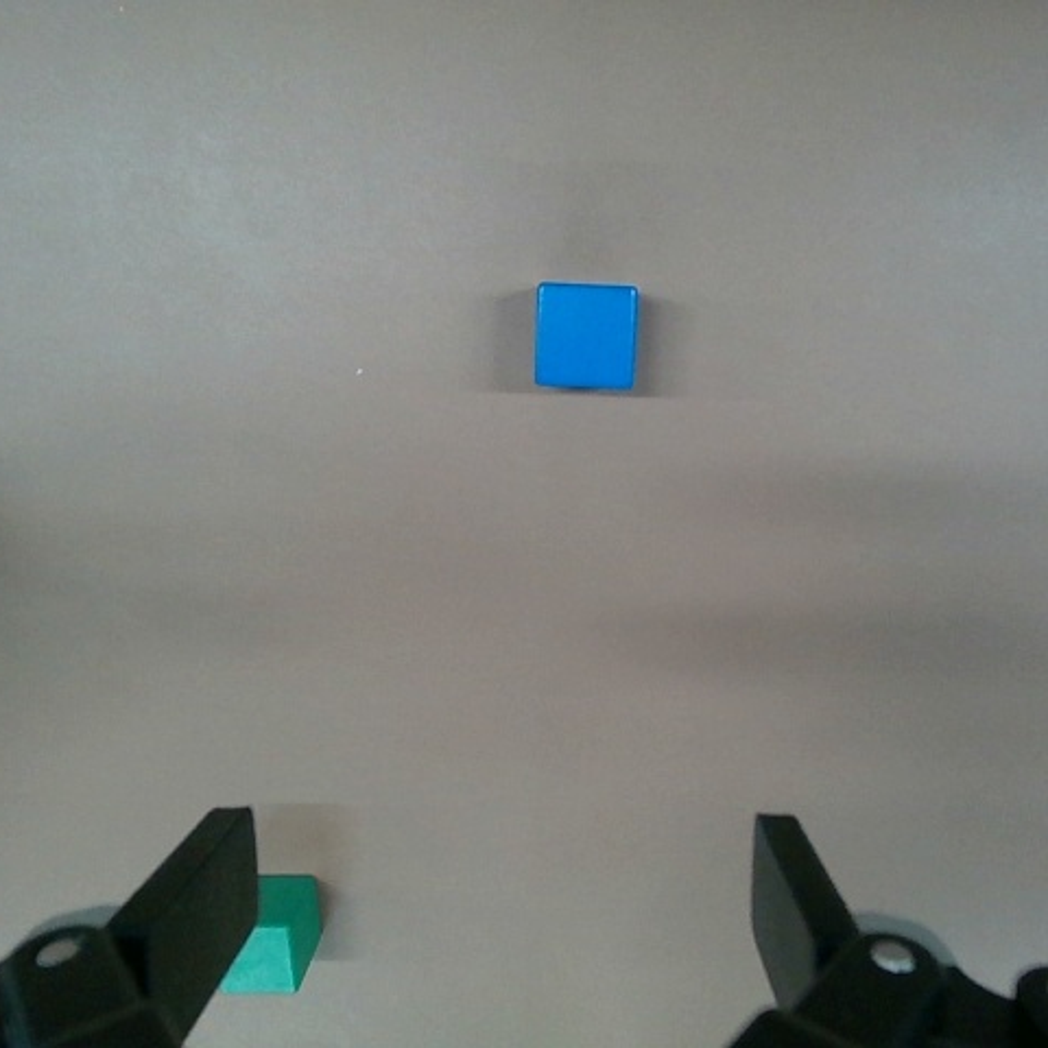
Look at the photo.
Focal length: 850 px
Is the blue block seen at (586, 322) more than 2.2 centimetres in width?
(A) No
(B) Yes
(B) Yes
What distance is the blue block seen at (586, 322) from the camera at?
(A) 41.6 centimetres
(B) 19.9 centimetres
(A) 41.6 centimetres
